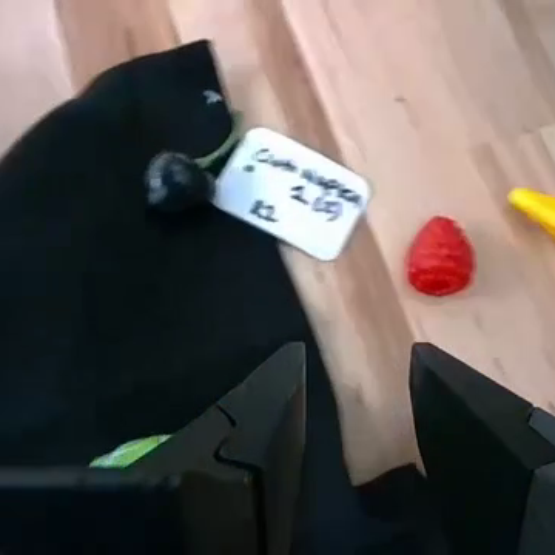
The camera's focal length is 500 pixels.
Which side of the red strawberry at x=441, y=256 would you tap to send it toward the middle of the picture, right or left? right
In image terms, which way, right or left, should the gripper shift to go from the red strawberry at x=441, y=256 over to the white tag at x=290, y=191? left
